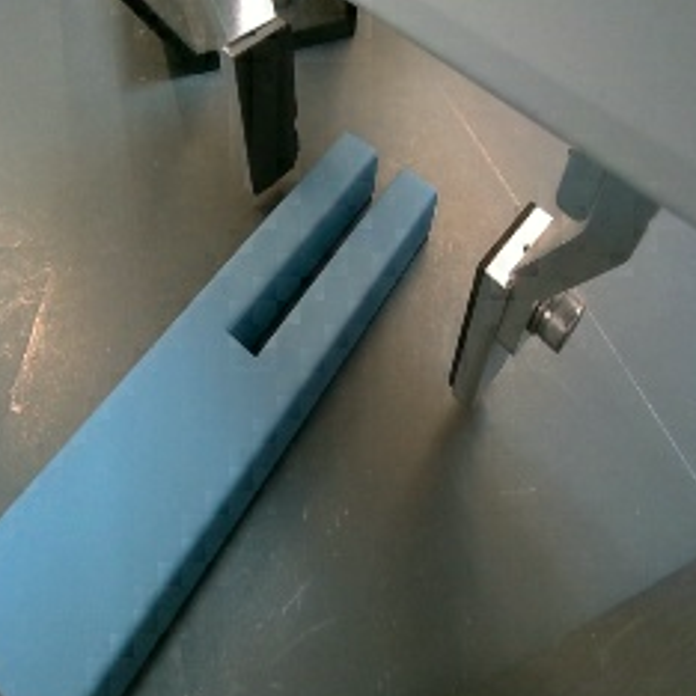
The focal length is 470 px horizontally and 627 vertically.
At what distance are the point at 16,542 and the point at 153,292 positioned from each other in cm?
7.0

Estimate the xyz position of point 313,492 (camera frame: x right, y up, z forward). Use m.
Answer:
(-0.009, -0.029, 0.125)

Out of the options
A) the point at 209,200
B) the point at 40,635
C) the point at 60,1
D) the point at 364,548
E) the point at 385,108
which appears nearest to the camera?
the point at 40,635

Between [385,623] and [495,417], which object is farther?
[495,417]

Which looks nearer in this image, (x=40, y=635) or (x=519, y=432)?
(x=40, y=635)

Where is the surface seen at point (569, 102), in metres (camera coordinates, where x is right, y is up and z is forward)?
(0.026, 0.022, 0.055)

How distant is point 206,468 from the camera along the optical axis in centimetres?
11.1

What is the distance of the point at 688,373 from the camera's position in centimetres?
14.8

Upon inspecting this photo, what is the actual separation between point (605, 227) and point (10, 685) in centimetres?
12.8

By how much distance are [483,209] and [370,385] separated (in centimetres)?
7.4

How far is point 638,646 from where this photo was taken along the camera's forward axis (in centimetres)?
9.8

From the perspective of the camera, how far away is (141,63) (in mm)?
208

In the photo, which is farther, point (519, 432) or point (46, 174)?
point (46, 174)

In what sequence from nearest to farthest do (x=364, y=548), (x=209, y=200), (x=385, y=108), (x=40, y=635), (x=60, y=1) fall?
(x=40, y=635) → (x=364, y=548) → (x=209, y=200) → (x=385, y=108) → (x=60, y=1)

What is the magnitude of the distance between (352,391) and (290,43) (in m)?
0.08

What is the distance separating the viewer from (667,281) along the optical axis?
0.17 meters

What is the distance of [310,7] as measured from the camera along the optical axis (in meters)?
0.22

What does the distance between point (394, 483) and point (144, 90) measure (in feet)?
0.55

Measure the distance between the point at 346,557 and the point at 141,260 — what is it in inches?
4.05

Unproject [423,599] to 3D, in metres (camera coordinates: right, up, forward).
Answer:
(0.019, -0.047, 0.115)

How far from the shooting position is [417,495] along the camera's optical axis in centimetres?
12.6

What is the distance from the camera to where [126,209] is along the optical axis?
16.8 cm

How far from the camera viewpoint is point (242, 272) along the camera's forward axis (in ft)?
0.45
